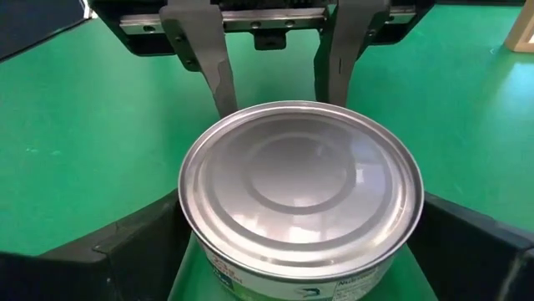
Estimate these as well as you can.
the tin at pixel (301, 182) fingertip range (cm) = 2
